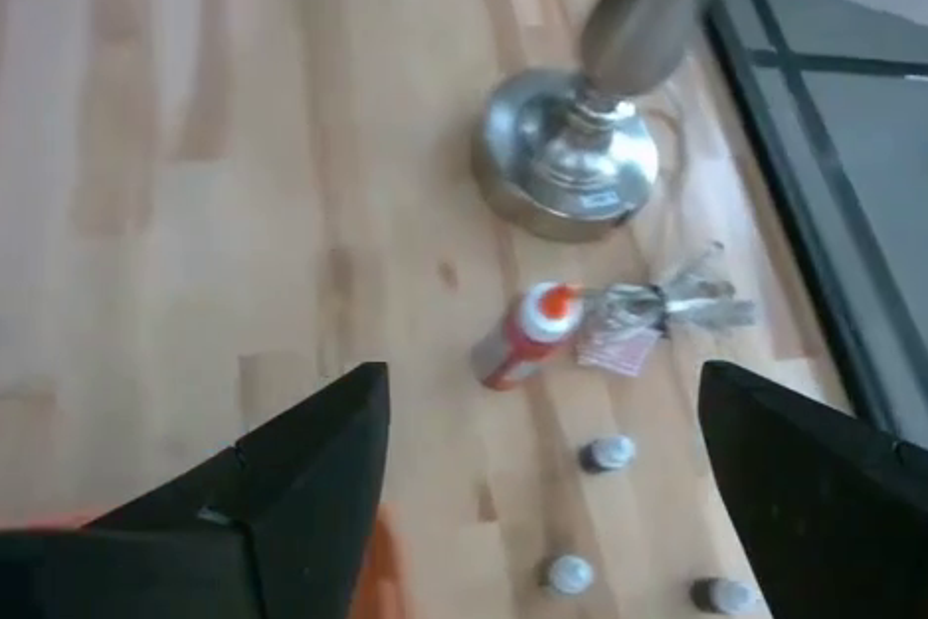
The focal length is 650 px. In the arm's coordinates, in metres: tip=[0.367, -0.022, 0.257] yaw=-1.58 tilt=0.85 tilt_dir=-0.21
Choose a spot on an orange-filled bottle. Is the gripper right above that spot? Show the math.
Orange-filled bottle: pixel (535, 329)
Spot straight below the gripper: (408, 543)
Gap right in the picture: about 0.047 m
Gap up in the picture: about 0.091 m
Picture right, in the arm's axes = (cos(yaw), sin(yaw)) = (cos(-1.58), sin(-1.58)) = (-0.009, -1.000)
Picture up, in the arm's axes = (-sin(yaw), cos(yaw)) = (1.000, -0.009)
Move = gap right * picture right + gap up * picture up = 0.047 * (-0.009, -1.000) + 0.091 * (1.000, -0.009) = (0.091, -0.048) m
New position = tip + move = (0.367, -0.022) + (0.091, -0.048) = (0.458, -0.070) m
Distance to move = sqrt(0.091^2 + (-0.048)^2) = 0.103 m
Lined up (within 0.02 m)? 0.103 >= 0.02, so no
